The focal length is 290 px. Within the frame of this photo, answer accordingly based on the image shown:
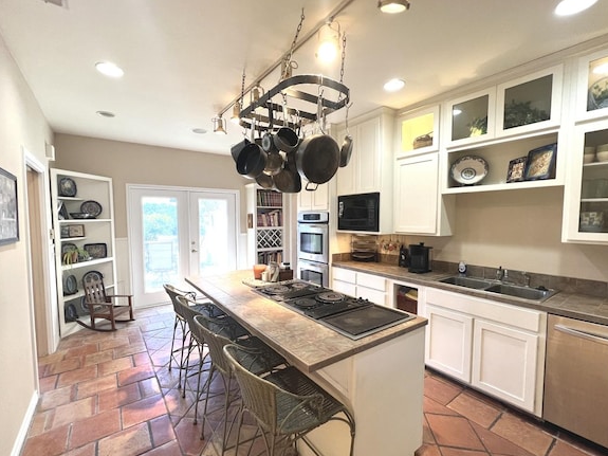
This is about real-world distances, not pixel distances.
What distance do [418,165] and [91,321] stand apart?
4309mm

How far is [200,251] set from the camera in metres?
4.92

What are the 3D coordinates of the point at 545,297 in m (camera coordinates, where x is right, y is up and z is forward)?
(1.76, -0.51, 2.12)

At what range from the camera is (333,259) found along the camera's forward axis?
3621 mm

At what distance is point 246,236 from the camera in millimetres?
5347

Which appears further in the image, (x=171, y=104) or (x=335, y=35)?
(x=171, y=104)

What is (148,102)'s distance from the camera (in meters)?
2.82

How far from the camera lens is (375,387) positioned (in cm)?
140

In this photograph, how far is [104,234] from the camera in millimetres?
3976

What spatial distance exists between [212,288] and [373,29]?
211 centimetres

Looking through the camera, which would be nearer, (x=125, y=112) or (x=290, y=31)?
(x=290, y=31)

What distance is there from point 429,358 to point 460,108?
7.50 feet

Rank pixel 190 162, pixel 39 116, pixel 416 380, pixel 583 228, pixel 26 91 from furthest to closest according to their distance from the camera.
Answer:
1. pixel 190 162
2. pixel 39 116
3. pixel 26 91
4. pixel 583 228
5. pixel 416 380

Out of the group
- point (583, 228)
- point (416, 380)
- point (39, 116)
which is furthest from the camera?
point (39, 116)

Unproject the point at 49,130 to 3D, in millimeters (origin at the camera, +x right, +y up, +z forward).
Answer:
(-3051, 1157, 3410)

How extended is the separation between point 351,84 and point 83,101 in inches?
101

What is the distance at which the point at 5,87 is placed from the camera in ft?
6.10

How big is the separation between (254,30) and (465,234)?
2.58m

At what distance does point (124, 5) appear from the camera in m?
1.56

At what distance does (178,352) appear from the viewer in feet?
9.94

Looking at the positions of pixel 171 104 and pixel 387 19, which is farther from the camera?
pixel 171 104

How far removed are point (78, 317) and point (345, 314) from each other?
386cm

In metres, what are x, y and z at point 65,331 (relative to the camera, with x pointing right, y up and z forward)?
(-2.87, -1.25, 3.35)
